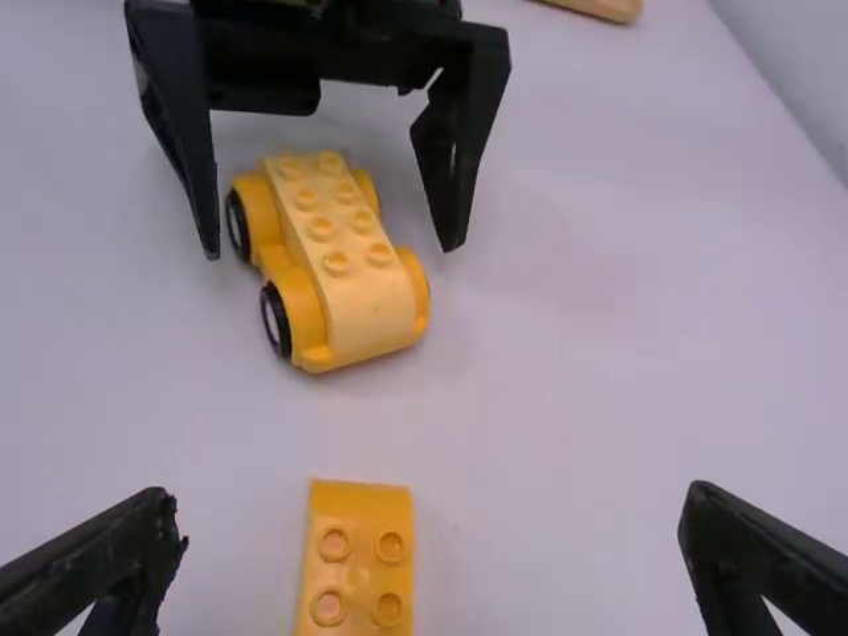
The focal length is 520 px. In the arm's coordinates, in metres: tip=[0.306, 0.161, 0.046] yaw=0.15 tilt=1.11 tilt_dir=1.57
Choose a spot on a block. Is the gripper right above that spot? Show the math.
Block: pixel (354, 557)
Spot straight below the gripper: (364, 578)
Offset right in the image ≈ -0.003 m
Offset up in the image ≈ 0.006 m
Image right, in the arm's axes = (cos(yaw), sin(yaw)) = (cos(0.15), sin(0.15)) = (0.989, 0.149)
Image up, in the arm's axes = (-sin(yaw), cos(yaw)) = (-0.149, 0.989)
Move = offset right × image right + offset up × image up = -0.003 × (0.989, 0.149) + 0.006 × (-0.149, 0.989) = (-0.004, 0.005) m
Target = tip + move = (0.306, 0.161) + (-0.004, 0.005) = (0.302, 0.166) m
Distance to move = √((-0.004)² + 0.005²) = 0.006 m
Lined up (within 0.02 m)? 0.006 < 0.02, so yes
